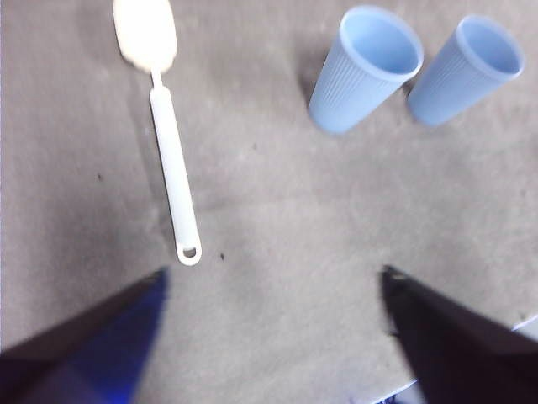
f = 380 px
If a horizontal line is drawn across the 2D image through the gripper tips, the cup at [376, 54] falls above it.
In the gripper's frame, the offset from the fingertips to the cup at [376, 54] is 4.0 inches right, 3.0 inches up and 11.8 inches forward.
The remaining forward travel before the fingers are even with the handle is 7.5 inches.
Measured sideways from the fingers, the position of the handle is 3.2 inches left.
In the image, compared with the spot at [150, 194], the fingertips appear lower.
